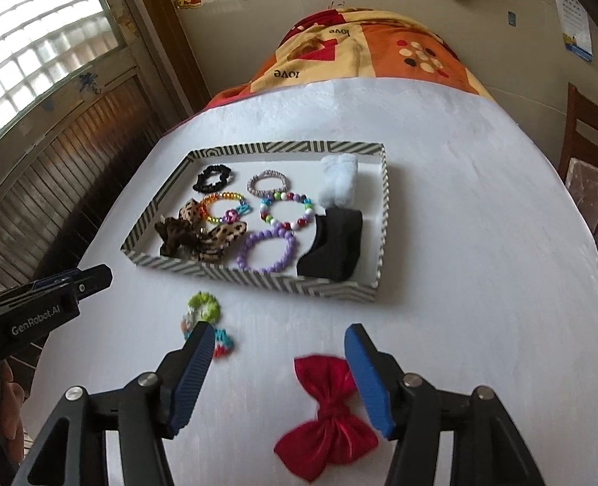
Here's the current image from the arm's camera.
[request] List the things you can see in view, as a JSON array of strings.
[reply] ["striped-edge tray", "beaded bracelets", "leopard-print hair accessory", "black hair tie", "folded black fabric item", "fluffy pale item", "red bow", "colorful bracelet on the table", "white-covered table", "orange and red patterned fabric", "chair", "gripper jaws"]
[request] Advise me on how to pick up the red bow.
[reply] Grip it gently at the knot in its middle so the loops keep their shape.
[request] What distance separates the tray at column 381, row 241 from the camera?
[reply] I'd say 0.258 m.
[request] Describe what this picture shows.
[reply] A gripper with two jaws is held over a white-covered table with a red bow, a colorful bracelet and a striped-edge tray of bracelets and hair accessories.
